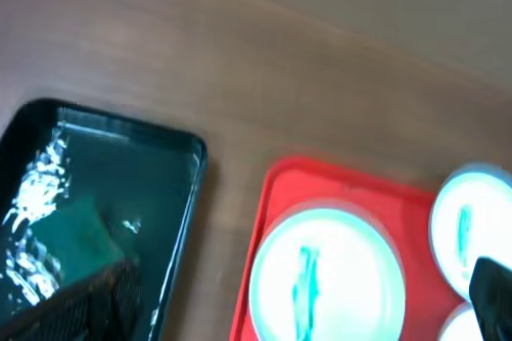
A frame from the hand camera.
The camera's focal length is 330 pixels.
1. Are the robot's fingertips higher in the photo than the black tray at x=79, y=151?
no
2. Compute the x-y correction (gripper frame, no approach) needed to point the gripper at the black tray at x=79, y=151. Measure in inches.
9.8 left, 3.1 down
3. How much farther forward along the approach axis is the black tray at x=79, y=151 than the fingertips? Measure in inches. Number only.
10.0
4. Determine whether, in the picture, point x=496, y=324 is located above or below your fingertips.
below
